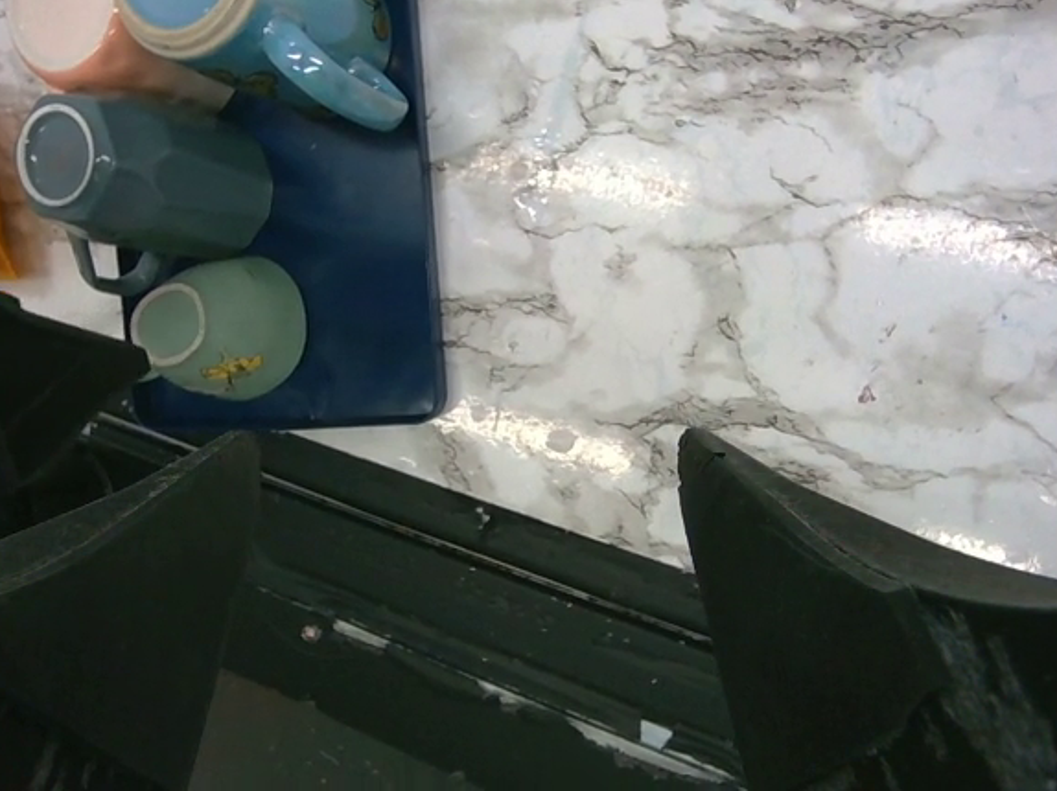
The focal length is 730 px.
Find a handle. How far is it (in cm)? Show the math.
Position in the image: (354, 91)
Opposite edges: (263, 37), (403, 116)
Span in the image = sqrt((403 - 263)**2 + (116 - 37)**2) = 161 px
Real span ~ 7.5 cm
Depth = focal length * real span / span in the image = 730 * 7.5 / 161 = 34.0 cm
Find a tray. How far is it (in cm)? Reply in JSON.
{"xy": [350, 229], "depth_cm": 40.9}
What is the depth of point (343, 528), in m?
0.431
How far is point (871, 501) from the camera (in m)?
0.333
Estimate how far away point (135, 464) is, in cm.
47.0
